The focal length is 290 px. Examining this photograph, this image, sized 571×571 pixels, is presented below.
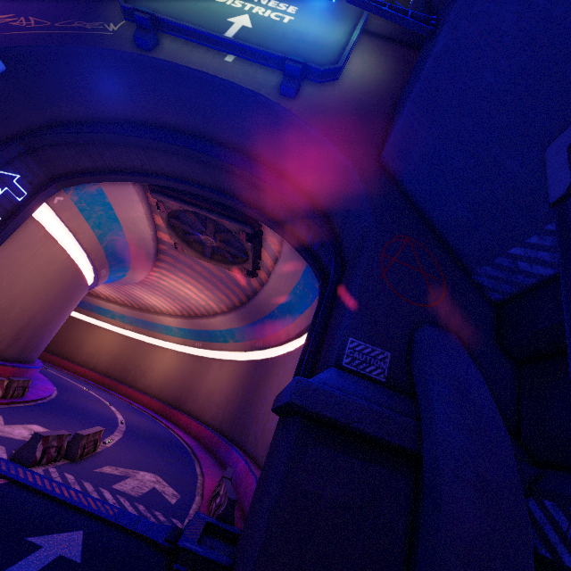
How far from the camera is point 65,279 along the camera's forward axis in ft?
57.2

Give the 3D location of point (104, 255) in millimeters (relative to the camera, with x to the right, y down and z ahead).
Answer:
(-12310, -2036, 19453)

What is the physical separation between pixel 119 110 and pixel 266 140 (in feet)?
19.5

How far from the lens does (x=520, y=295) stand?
19.9 feet

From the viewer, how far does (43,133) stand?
35.3ft

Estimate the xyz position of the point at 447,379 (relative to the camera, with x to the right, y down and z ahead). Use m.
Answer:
(2.68, 1.56, 4.72)

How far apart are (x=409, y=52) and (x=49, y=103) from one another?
44.8ft

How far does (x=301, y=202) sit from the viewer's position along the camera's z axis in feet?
35.0

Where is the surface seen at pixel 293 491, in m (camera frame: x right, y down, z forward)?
(0.13, 3.14, 4.36)

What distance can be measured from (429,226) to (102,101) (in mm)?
12294

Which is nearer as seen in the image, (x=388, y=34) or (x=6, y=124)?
(x=6, y=124)

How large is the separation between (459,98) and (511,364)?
5.59m

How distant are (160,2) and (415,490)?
15038mm

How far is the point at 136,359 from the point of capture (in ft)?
136

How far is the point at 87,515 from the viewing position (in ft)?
22.6

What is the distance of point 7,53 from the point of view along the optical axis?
348 inches

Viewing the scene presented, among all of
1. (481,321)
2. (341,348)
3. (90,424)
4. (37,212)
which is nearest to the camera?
(341,348)

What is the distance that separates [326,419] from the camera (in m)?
4.62

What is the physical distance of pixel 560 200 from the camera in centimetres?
317

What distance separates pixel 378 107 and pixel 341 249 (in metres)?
4.79

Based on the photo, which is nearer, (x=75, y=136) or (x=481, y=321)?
(x=481, y=321)

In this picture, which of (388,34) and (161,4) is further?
(388,34)

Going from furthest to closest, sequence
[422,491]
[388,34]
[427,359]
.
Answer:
1. [388,34]
2. [427,359]
3. [422,491]
